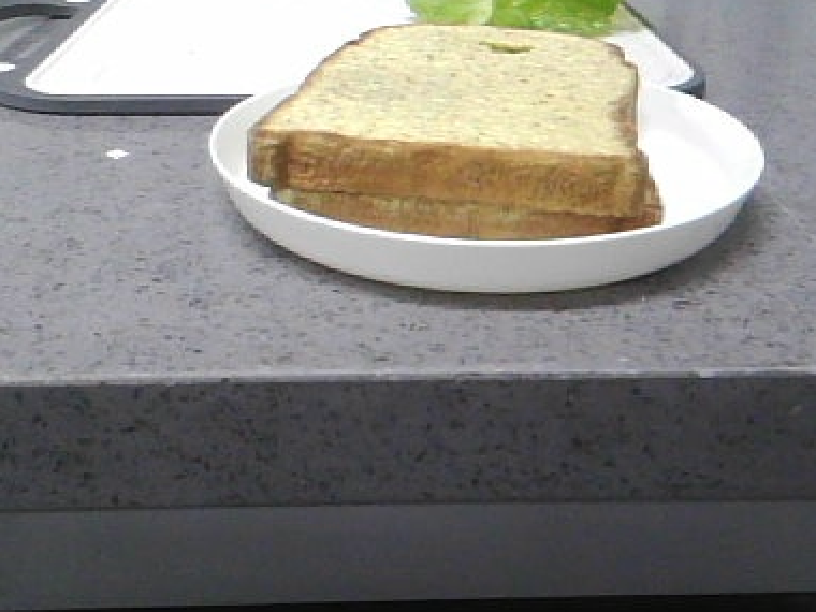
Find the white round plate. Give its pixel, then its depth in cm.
(696, 153), 38.3 cm
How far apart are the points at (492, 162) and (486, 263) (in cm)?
3.2
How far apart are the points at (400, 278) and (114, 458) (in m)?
0.089
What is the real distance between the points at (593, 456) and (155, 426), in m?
0.111
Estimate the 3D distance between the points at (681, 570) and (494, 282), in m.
0.108
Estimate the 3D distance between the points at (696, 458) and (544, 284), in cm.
5.9
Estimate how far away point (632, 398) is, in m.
0.264
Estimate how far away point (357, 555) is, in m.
0.307
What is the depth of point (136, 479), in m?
0.270
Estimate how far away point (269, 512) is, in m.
0.301
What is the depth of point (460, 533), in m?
0.306
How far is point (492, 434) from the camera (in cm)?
26.7
